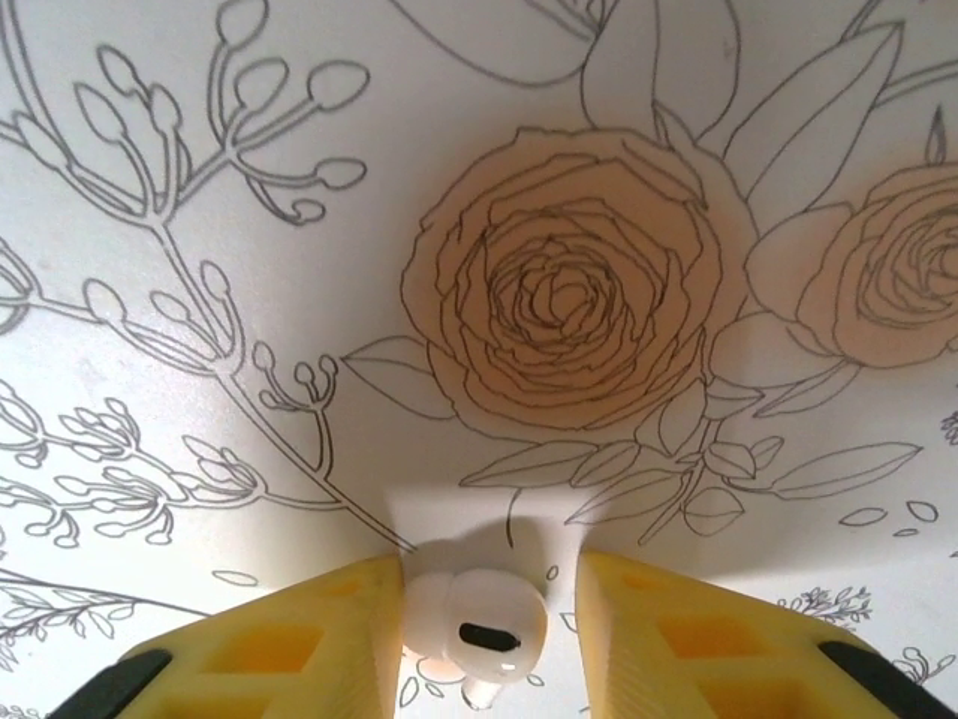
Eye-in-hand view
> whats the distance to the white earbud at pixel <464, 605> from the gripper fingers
approx 0.7 centimeters
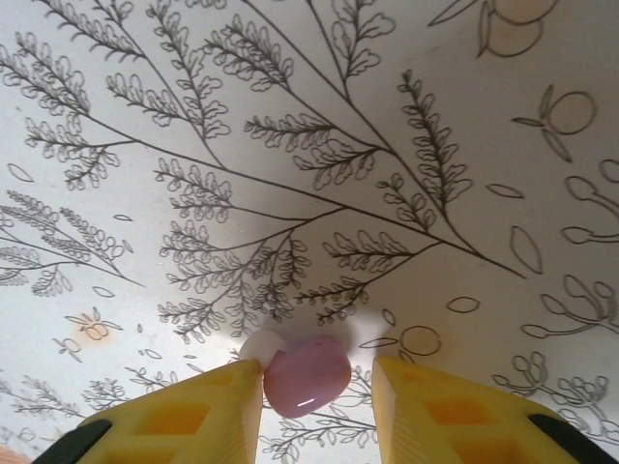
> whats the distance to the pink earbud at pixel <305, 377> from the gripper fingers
approx 0.5 centimeters
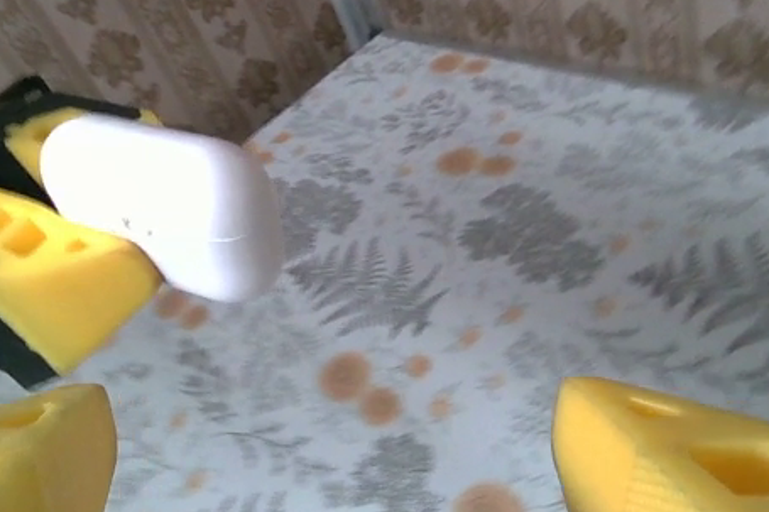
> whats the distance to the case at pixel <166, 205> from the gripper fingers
approx 6.5 centimeters
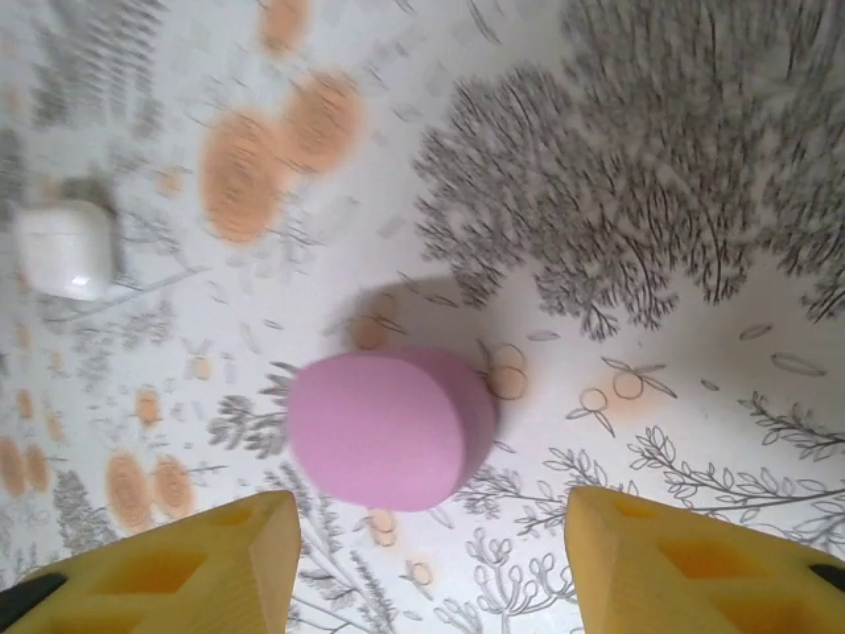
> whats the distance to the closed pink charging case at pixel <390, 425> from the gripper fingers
approx 3.7 centimeters
